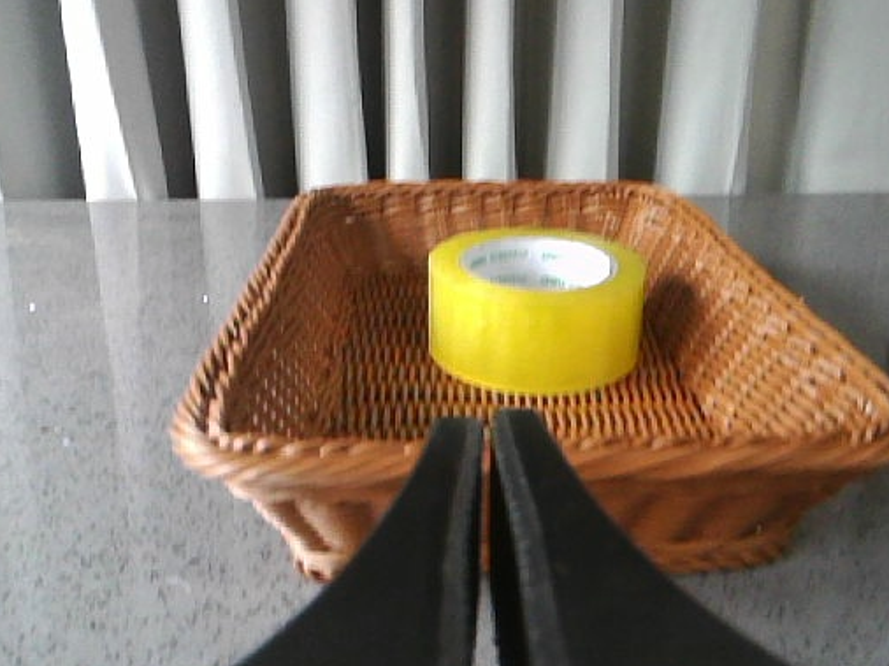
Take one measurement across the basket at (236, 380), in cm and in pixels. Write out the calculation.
True size ~ 24.9 cm
Opposite edges: (191, 384), (881, 370)
Size in the image = sqrt((881 - 191)**2 + (384 - 370)**2) = 690 px
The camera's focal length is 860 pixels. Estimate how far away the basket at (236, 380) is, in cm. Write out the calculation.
Distance from the camera = focal length * true size / size in the image = 860 * 24.9 / 690 = 31.0 cm
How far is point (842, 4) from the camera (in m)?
0.78
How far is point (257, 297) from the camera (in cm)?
37.7
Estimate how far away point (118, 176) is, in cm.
75.5
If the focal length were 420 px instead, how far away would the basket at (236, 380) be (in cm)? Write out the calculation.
Distance from the camera = focal length * true size / size in the image = 420 * 24.9 / 690 = 15.2 cm
